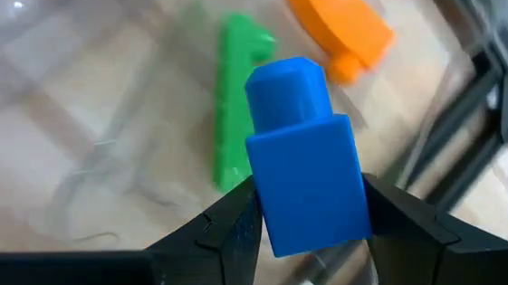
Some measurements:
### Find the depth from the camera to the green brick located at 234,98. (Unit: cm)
21cm

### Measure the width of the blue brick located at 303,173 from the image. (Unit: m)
0.03m

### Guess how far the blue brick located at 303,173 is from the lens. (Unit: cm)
9cm

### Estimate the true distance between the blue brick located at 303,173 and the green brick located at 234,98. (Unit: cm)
13cm

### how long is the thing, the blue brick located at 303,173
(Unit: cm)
6cm

